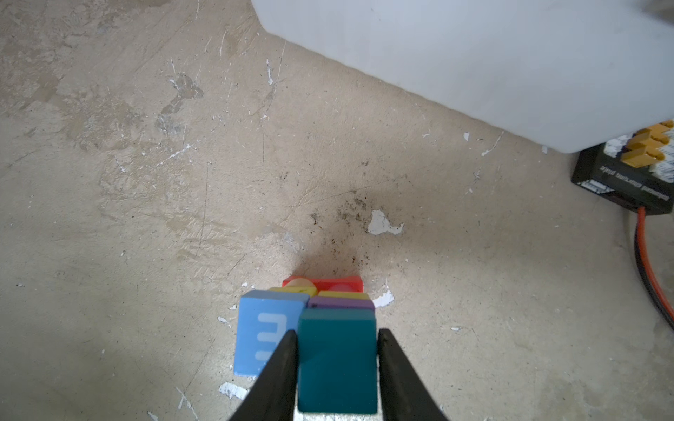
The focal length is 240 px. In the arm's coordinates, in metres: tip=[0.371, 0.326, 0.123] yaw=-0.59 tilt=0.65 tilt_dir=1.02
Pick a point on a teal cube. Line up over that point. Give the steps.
Teal cube: at (337, 360)
Spot straight below the gripper: (333, 343)
Offset right in the picture ~ 0.002 m
Offset up in the picture ~ -0.002 m
Picture right, in the arm's axes = (cos(yaw), sin(yaw)) = (cos(-0.59), sin(-0.59)) = (0.831, -0.556)
Picture up, in the arm's axes = (-sin(yaw), cos(yaw)) = (0.556, 0.831)
Move = offset right * picture right + offset up * picture up = 0.002 * (0.831, -0.556) + (-0.002) * (0.556, 0.831) = (0.001, -0.003) m
New position = tip + move = (0.371, 0.326) + (0.001, -0.003) = (0.372, 0.323) m
Length of the move = sqrt(0.001**2 + (-0.003)**2) = 0.003 m
Lined up already (within 0.02 m)? 0.003 < 0.02, so yes
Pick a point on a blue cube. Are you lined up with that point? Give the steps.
Blue cube: at (260, 335)
Spot straight below the gripper: (333, 343)
Offset right in the picture ~ -0.031 m
Offset up in the picture ~ 0.002 m
Picture right, in the arm's axes = (cos(yaw), sin(yaw)) = (cos(-0.59), sin(-0.59)) = (0.831, -0.556)
Picture up, in the arm's axes = (-sin(yaw), cos(yaw)) = (0.556, 0.831)
Move = offset right * picture right + offset up * picture up = -0.031 * (0.831, -0.556) + 0.002 * (0.556, 0.831) = (-0.025, 0.019) m
New position = tip + move = (0.371, 0.326) + (-0.025, 0.019) = (0.346, 0.345) m
Length of the move = sqrt((-0.025)**2 + 0.019**2) = 0.031 m
Lined up (within 0.02 m)? 0.031 >= 0.02, so no
